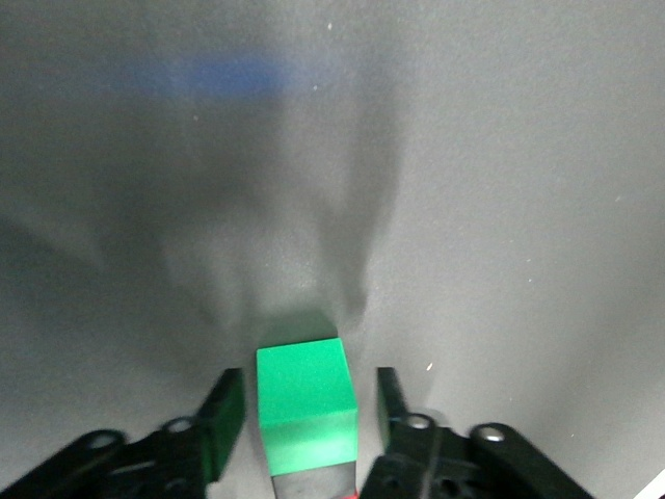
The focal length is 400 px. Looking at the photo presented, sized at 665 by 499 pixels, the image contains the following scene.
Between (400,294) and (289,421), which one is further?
(400,294)

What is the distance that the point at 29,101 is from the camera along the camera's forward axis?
98 mm

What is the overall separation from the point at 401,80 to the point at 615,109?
0.08 meters

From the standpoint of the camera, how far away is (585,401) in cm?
26.0

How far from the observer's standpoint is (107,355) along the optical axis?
0.15 m

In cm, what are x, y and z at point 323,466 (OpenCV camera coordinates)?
(-0.5, 8.0, 15.0)

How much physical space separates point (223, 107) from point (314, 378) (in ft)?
0.32

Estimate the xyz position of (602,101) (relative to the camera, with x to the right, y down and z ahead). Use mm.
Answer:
(91, -52, 137)

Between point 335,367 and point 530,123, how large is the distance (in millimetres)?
111

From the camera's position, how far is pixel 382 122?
123 millimetres

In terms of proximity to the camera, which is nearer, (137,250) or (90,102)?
(90,102)

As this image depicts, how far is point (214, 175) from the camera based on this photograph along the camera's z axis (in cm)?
11.9

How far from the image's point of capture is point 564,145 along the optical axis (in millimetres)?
143

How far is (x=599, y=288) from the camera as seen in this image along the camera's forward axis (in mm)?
195

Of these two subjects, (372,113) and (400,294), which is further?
(400,294)

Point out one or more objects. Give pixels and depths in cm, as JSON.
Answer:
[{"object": "green cube", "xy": [302, 400], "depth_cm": 13.9}, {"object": "black cube", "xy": [312, 484], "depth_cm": 15.5}]

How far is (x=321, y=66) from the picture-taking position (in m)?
0.11

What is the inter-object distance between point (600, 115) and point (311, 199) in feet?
0.35
